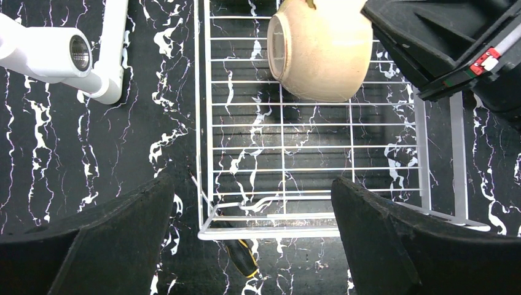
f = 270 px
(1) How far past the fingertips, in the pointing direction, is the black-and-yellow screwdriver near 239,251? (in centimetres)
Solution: 3.1 centimetres.
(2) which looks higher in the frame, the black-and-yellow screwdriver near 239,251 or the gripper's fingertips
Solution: The gripper's fingertips.
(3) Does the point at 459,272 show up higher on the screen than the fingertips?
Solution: No.
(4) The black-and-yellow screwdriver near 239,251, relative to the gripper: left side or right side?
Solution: Left.
